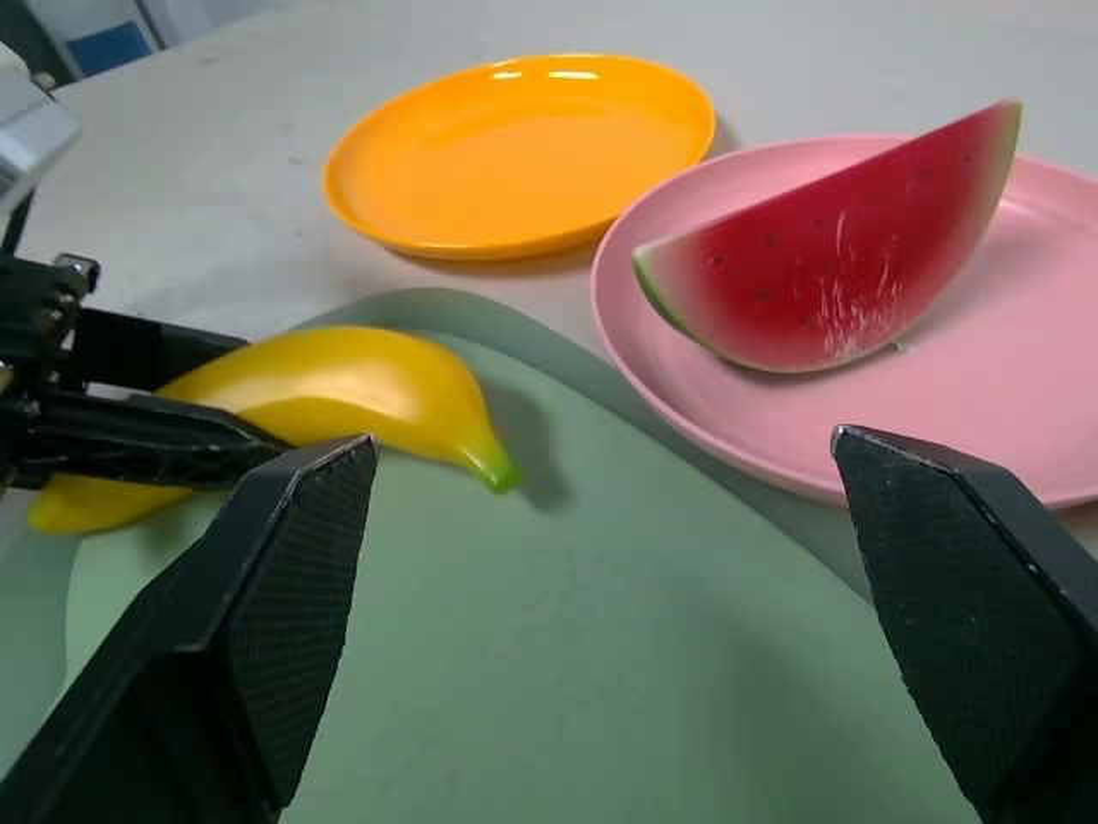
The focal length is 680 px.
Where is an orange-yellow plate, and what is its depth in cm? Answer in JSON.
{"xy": [539, 138], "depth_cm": 39.6}
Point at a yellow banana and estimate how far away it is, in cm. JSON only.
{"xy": [311, 385], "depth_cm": 22.5}
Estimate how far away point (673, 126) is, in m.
0.373
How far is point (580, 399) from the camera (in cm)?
24.6
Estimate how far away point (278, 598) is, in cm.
6.8
